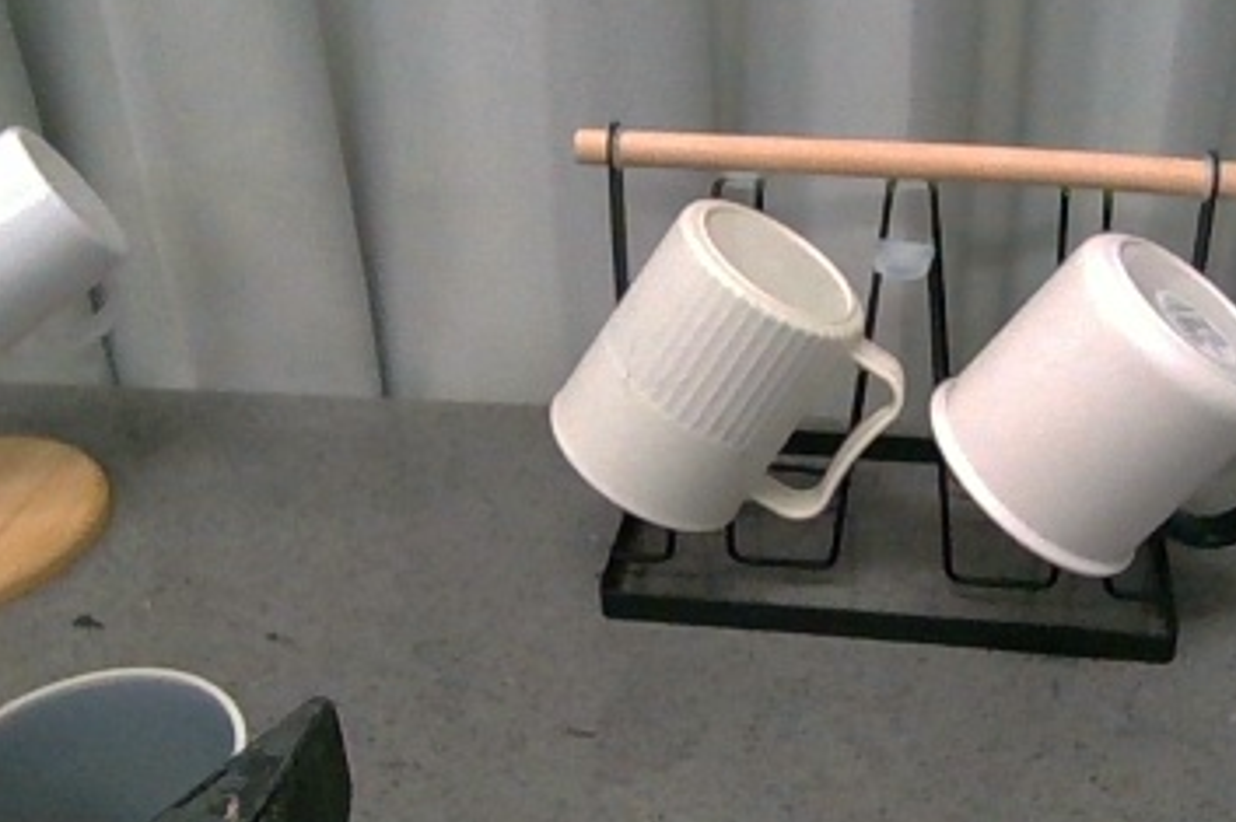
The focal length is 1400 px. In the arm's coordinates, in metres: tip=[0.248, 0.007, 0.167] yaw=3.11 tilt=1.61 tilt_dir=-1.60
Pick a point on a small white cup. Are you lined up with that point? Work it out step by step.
Small white cup: pixel (71, 764)
Where the gripper would land if it went straight down: below the image
Error right in the image: about -0.209 m
Error up in the image: about 0.214 m
Image right, in the arm's axes = (cos(yaw), sin(yaw)) = (cos(3.11), sin(3.11)) = (-1.000, 0.032)
Image up, in the arm's axes = (-sin(yaw), cos(yaw)) = (-0.032, -1.000)
Move = error right * image right + error up * image up = -0.209 * (-1.000, 0.032) + 0.214 * (-0.032, -1.000) = (0.202, -0.221) m
Target = tip + move = (0.248, 0.007) + (0.202, -0.221) = (0.450, -0.214) m
Length of the move = sqrt(0.202^2 + (-0.221)^2) = 0.299 m
Lined up (within 0.02 m)? 0.299 >= 0.02, so no
